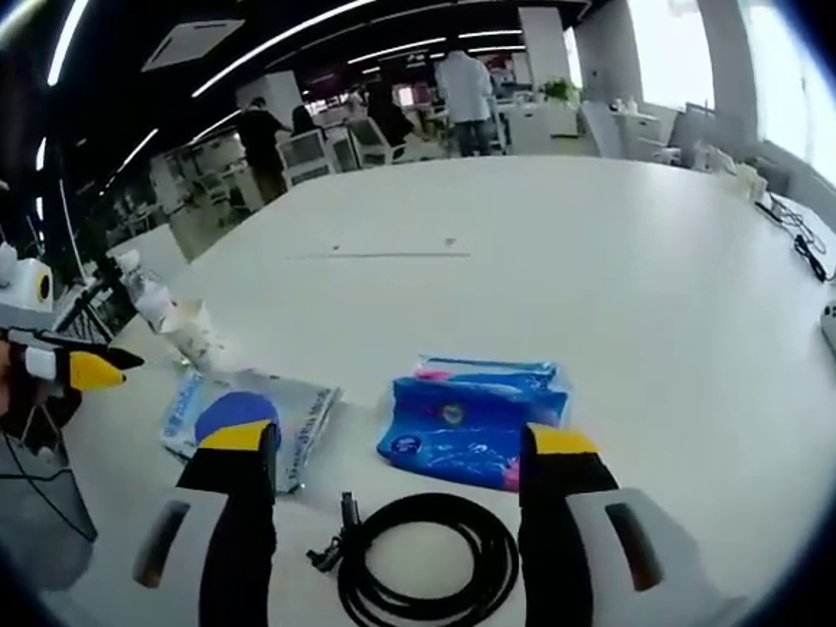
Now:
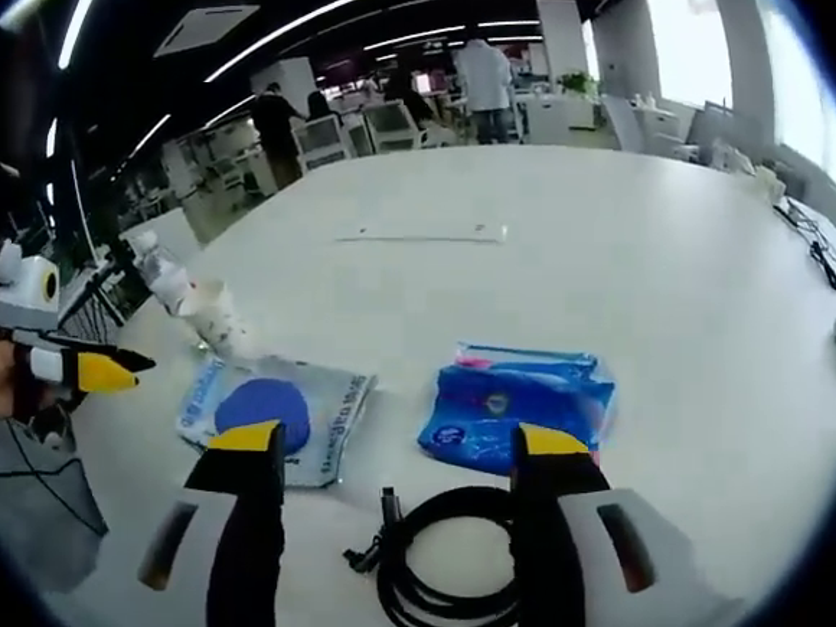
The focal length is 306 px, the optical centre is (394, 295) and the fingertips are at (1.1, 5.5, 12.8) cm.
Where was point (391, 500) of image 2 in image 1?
[350, 504]
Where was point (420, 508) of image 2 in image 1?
[378, 512]
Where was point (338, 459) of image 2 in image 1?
[302, 466]
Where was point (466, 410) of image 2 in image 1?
[424, 420]
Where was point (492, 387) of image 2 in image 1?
[447, 398]
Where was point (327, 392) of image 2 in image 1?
[296, 404]
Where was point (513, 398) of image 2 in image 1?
[468, 409]
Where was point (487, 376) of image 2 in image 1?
[443, 388]
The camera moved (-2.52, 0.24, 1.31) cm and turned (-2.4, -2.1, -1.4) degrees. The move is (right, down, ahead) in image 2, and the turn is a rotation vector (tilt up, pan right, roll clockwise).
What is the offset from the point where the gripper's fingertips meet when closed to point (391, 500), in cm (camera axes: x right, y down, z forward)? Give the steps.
In image 1: (350, 504)
Lens distortion: too large to triangulate
Estimated depth ≈ 16.1 cm
Right of the camera ≈ -0.2 cm
Down from the camera ≈ 12.9 cm
From the fingertips = (right, down, depth) − fingertips = (-0.2, 12.9, 16.1) − (1.1, 5.5, 12.8) = (-1.3, 7.4, 3.3) cm
Between the fingers? no
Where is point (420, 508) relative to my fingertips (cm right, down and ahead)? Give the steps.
In image 1: (378, 512)
Lens distortion: too large to triangulate
Estimated depth ≈ 16.0 cm
Right of the camera ≈ 1.7 cm
Down from the camera ≈ 13.6 cm
From the fingertips = (right, down, depth) − fingertips = (1.7, 13.6, 16.0) − (1.1, 5.5, 12.8) = (0.6, 8.1, 3.2) cm
Between the fingers? no
